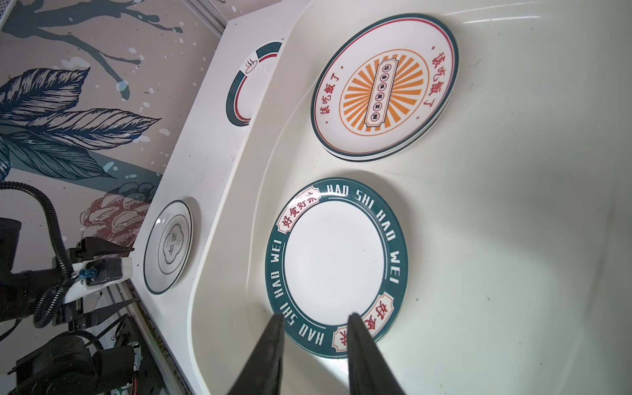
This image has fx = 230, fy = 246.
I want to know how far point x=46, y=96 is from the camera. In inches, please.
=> about 18.8 inches
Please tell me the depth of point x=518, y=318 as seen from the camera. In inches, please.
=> about 7.0 inches
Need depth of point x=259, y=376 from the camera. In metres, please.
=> about 0.064 metres
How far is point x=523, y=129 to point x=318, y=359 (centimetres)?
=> about 29.9 centimetres
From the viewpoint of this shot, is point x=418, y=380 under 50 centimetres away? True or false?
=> true
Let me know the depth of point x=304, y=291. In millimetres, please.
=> about 277 millimetres
